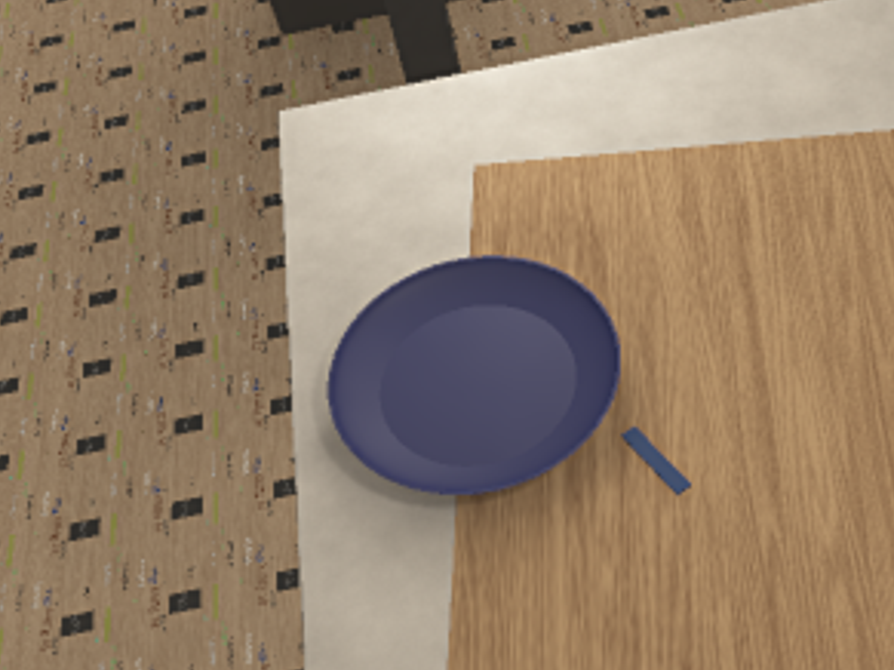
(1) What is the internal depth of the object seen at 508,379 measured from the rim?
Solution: approx. 21 mm
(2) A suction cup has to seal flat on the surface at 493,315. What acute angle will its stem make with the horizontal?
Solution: approx. 87 deg
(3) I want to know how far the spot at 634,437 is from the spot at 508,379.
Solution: approx. 119 mm
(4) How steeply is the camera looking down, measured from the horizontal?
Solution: approx. 50 deg
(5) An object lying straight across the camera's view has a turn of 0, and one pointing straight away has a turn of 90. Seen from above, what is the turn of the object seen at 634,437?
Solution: approx. 58 deg
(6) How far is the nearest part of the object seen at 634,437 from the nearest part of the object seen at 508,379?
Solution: approx. 23 mm
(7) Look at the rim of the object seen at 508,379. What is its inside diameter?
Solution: approx. 234 mm
